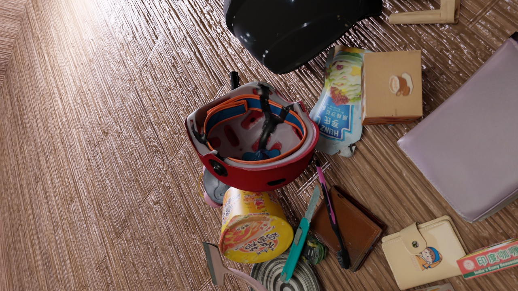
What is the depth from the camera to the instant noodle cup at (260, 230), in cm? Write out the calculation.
Edges: (255, 191), (255, 263)
Actual span parallel to the image plane ≈ 13.7 cm
Span in pixels = 263 - 191 = 72 px
Focal length ≈ 370 px
Depth = focal length × actual span / span in pixels = 370 × 13.7 / 72 = 70.4 cm
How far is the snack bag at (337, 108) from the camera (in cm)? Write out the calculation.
Edges: (345, 46), (331, 155)
Actual span parallel to the image plane ≈ 19.3 cm
Span in pixels = √((345 - 331)² + (155 - 46)²) = 110 px
Depth = focal length × actual span / span in pixels = 370 × 19.3 / 110 = 64.9 cm
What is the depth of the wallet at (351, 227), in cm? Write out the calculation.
Edges: (317, 206), (372, 250)
Actual span parallel to the image plane ≈ 12.0 cm
Span in pixels = √((372 - 317)² + (250 - 206)²) = 70 px
Depth = focal length × actual span / span in pixels = 370 × 12.0 / 70 = 63.4 cm
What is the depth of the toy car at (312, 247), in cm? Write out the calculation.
Edges: (316, 238), (307, 263)
Actual span parallel to the image plane ≈ 4.9 cm
Span in pixels = √((316 - 307)² + (263 - 238)²) = 27 px
Depth = focal length × actual span / span in pixels = 370 × 4.9 / 27 = 67.1 cm
